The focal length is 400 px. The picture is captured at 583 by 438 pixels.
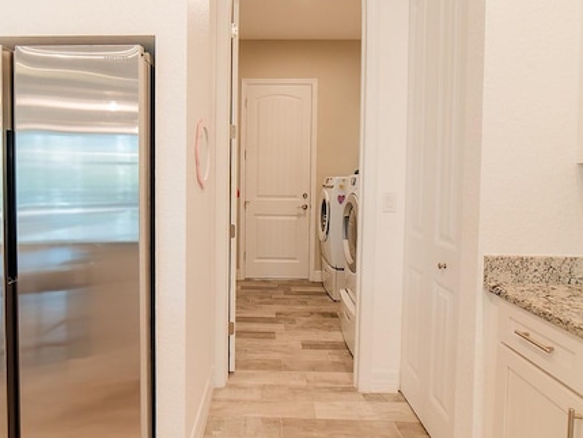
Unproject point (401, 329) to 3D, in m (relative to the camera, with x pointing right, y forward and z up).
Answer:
(0.65, 2.56, -0.67)

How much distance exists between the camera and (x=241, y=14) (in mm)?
3909

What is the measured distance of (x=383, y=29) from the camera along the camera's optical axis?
238 cm

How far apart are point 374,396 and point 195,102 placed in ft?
6.54

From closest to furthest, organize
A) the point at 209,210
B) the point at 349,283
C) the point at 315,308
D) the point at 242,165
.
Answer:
the point at 209,210 → the point at 349,283 → the point at 315,308 → the point at 242,165

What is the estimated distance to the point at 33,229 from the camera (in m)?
1.40

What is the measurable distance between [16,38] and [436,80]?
6.27ft

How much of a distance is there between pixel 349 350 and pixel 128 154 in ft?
7.60

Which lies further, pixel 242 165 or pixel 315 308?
pixel 242 165

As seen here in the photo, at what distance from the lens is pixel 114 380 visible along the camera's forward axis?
1.48 m

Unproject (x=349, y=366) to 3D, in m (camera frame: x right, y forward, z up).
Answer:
(0.39, 2.87, -1.00)

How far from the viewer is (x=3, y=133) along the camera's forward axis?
1360 millimetres

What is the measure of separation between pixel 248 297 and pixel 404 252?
89.0 inches

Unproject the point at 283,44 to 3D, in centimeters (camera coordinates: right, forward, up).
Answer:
(-11, 480, 215)

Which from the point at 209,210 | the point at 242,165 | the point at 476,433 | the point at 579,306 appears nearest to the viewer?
the point at 579,306

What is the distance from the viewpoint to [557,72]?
5.12ft

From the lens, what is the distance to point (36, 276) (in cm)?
142

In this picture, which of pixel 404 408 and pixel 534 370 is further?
pixel 404 408

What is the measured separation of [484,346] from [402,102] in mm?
1426

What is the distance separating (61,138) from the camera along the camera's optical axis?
137cm

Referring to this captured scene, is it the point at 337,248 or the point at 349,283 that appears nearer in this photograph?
the point at 349,283

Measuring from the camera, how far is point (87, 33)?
1.50m

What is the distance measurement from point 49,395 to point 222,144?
4.95 feet
